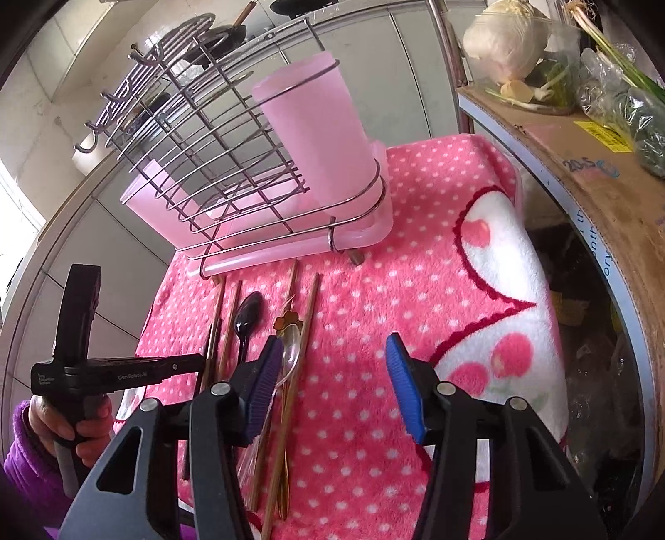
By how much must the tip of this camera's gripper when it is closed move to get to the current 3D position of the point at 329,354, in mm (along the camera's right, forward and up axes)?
(-4, 63, -25)

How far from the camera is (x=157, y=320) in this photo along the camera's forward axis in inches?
12.58

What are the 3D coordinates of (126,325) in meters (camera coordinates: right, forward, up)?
(-0.759, 0.703, -0.187)

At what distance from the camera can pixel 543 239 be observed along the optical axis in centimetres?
41.4

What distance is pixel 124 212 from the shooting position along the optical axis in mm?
760

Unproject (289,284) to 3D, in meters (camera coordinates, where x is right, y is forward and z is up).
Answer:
(-0.042, 0.245, -0.010)

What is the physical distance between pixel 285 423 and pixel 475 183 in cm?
27.0

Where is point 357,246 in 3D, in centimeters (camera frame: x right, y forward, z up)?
(2.0, 20.7, 2.2)

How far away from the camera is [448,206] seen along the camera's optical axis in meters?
0.222

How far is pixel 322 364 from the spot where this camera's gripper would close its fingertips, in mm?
70

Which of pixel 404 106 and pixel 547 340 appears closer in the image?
pixel 547 340

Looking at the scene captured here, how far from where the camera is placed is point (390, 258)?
22.0 cm

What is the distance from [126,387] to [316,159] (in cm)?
21.2

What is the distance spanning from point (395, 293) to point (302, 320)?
0.269 ft

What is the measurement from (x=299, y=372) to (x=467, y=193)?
0.724ft

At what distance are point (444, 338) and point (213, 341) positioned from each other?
225 mm

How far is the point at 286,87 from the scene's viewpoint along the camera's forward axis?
115 millimetres

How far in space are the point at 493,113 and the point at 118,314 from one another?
1149 mm

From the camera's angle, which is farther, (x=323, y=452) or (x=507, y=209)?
(x=507, y=209)

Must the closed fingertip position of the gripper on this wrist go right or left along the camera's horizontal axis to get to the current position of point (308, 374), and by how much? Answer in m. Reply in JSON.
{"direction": "left", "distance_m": 0.021}

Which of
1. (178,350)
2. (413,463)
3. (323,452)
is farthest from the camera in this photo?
(178,350)

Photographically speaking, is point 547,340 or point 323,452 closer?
point 547,340

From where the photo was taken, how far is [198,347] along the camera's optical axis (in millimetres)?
254

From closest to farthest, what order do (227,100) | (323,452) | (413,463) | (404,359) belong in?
1. (404,359)
2. (413,463)
3. (323,452)
4. (227,100)

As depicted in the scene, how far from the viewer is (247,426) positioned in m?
0.067

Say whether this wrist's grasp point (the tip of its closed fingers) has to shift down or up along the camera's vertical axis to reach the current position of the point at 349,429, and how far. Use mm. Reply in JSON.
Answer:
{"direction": "down", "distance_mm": 71}

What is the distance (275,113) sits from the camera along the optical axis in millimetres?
132
